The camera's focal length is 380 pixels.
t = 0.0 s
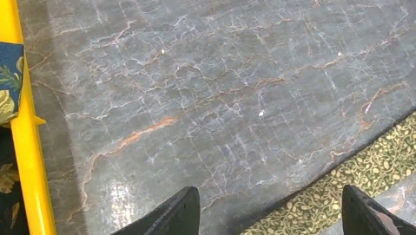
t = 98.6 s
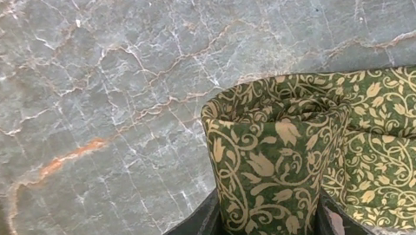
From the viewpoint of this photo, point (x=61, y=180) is twenty-four centimetres away.
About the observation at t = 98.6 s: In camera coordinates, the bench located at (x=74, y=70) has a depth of twenty-two centimetres.
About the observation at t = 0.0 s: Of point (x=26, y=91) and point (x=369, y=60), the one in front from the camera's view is point (x=26, y=91).
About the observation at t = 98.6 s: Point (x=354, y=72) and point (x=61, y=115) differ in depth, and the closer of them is point (x=354, y=72).
